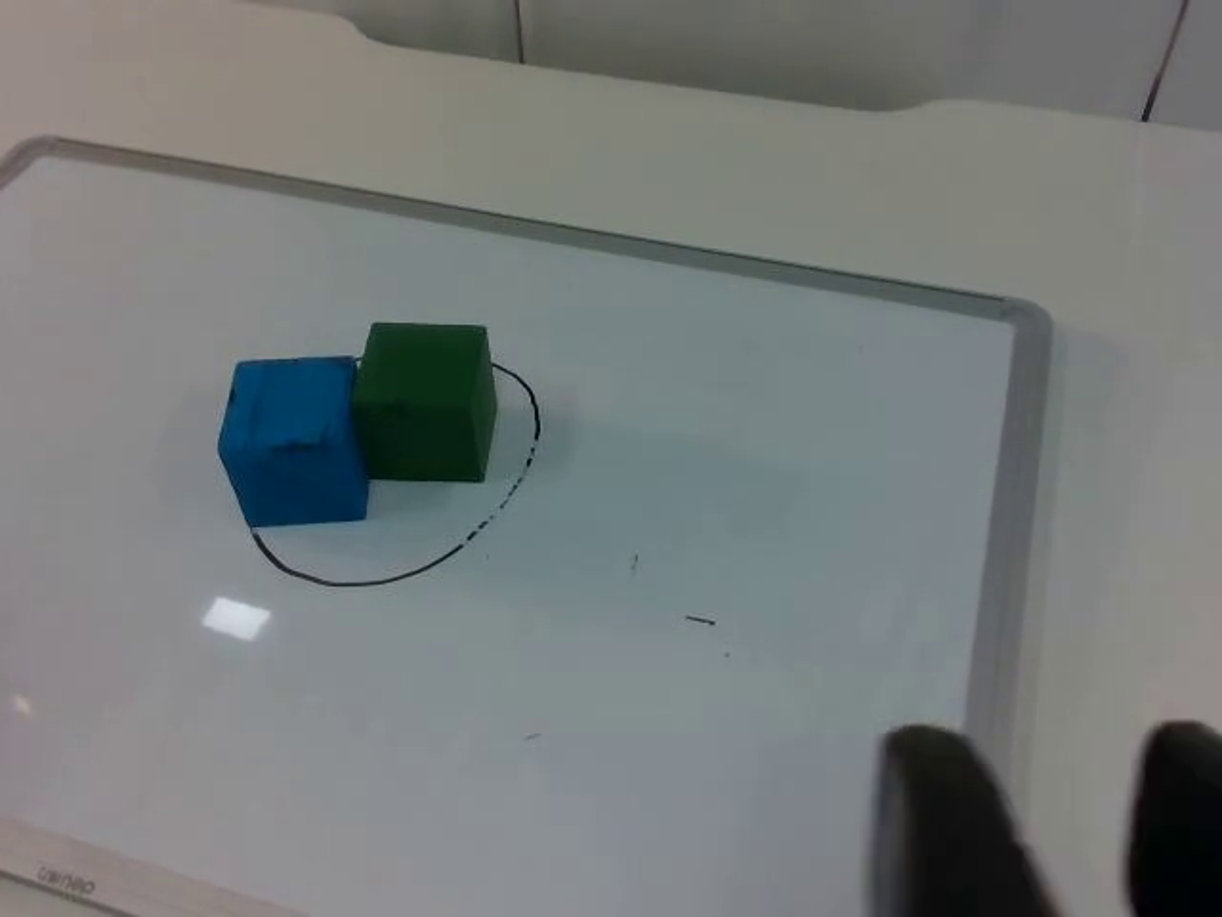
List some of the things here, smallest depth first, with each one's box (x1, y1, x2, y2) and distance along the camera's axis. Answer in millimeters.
- blue cube: [218, 357, 369, 527], 453 mm
- green cube: [351, 323, 496, 481], 465 mm
- whiteboard: [0, 141, 1050, 917], 486 mm

